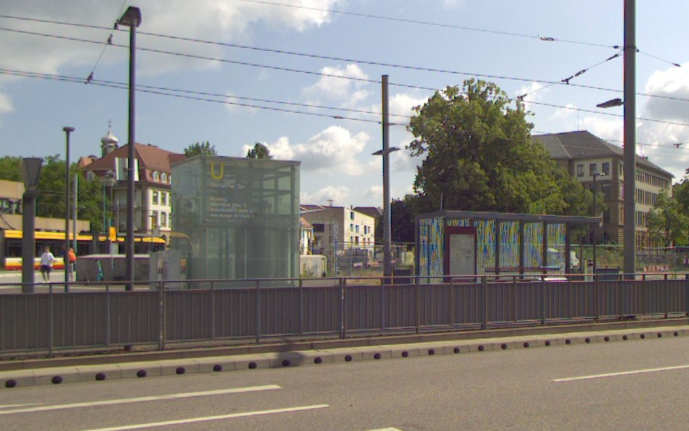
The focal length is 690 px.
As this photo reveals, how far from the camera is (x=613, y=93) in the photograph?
1477cm

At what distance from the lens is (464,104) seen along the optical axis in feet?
250

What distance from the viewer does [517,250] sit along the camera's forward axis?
1040 inches

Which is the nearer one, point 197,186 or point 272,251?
point 197,186

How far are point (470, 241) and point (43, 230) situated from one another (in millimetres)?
44893

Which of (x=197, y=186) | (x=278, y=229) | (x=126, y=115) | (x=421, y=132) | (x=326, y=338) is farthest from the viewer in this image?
(x=421, y=132)

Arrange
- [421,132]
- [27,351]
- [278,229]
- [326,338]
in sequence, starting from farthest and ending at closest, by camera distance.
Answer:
[421,132] > [278,229] > [326,338] > [27,351]

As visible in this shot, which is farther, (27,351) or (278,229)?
(278,229)

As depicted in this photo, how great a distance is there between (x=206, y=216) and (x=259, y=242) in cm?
193

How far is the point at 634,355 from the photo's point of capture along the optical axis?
9.94 m

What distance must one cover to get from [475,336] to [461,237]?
44.4 ft

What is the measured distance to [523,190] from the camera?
75751mm

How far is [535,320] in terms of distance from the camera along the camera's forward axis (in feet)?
42.4

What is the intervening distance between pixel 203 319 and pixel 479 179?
2605 inches

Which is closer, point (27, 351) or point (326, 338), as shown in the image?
point (27, 351)

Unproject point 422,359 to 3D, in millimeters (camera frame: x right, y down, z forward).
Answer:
(1147, 2004, 9928)

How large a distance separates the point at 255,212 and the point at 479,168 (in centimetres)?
5406

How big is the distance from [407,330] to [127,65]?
5.85m

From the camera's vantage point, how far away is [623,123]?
1444 cm

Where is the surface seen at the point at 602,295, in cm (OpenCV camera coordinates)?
(532, 157, 1387)

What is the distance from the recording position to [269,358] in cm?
994

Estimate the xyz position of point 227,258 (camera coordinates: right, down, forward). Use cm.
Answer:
(-360, 129, 2151)

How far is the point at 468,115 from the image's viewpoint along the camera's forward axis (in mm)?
74920
